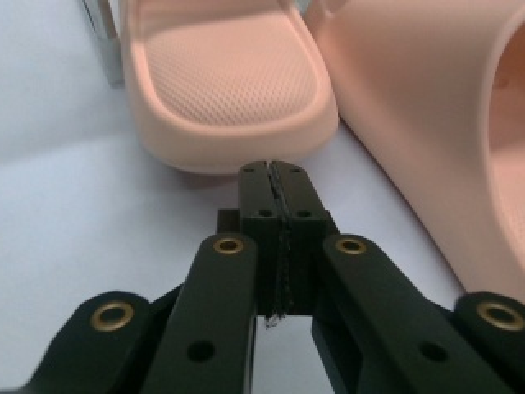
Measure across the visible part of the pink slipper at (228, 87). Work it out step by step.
Real size ≈ 8.5 cm
Edges: (125, 87), (330, 87)
Size in the image = 330 - 125 = 205 px
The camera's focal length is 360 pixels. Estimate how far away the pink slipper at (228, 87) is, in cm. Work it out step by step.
Distance = focal length * real size / size in the image = 360 * 8.5 / 205 = 14.9 cm
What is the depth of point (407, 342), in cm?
5.2
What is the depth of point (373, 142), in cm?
17.4
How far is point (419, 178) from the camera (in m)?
0.153
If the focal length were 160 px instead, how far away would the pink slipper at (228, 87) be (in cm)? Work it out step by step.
Distance = focal length * real size / size in the image = 160 * 8.5 / 205 = 6.6 cm
